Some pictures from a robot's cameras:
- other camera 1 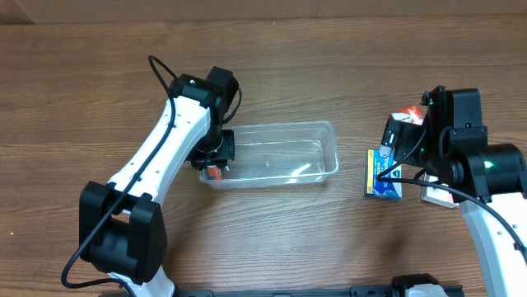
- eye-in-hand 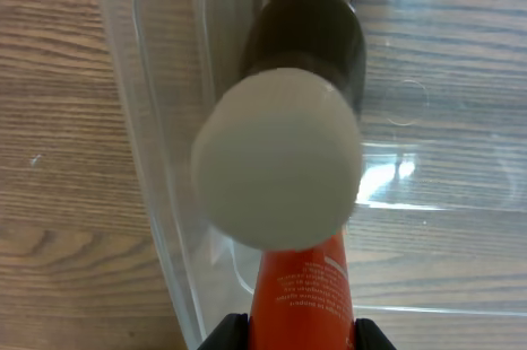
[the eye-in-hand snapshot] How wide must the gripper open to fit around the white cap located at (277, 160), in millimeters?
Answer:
about 26 mm
